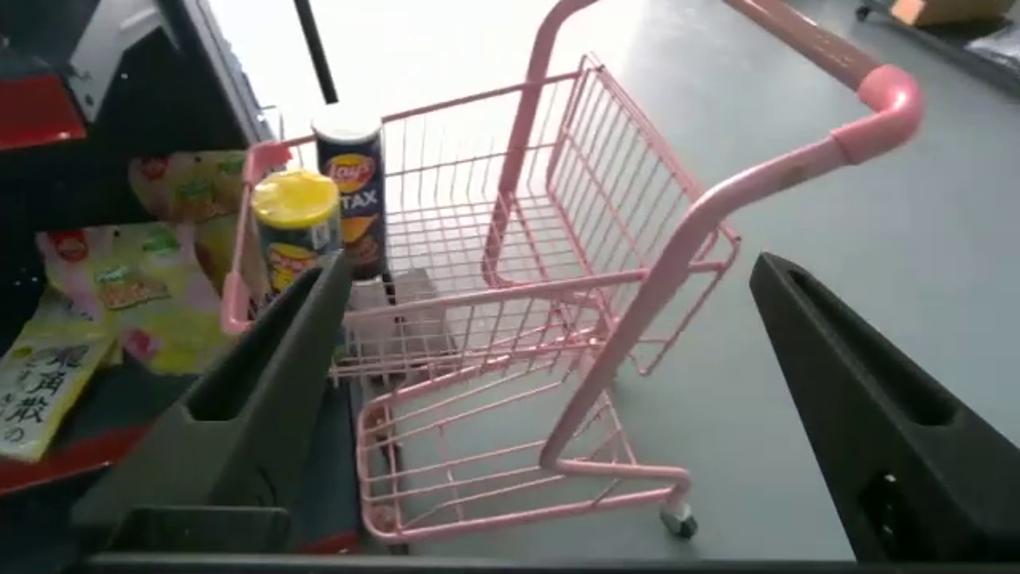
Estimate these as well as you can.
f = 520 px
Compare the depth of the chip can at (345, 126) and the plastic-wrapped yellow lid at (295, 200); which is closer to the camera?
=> plastic-wrapped yellow lid
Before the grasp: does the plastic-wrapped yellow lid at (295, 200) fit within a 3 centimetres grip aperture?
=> no
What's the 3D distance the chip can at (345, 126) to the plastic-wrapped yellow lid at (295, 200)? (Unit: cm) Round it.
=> 14
